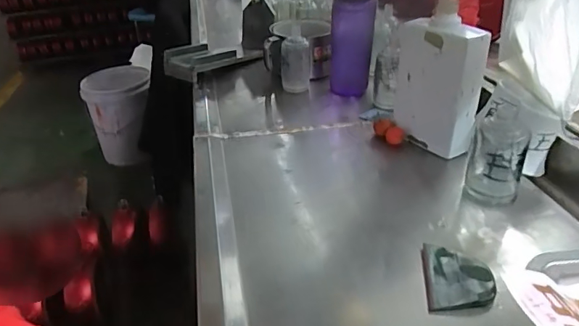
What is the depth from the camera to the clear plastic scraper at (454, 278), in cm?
42.7
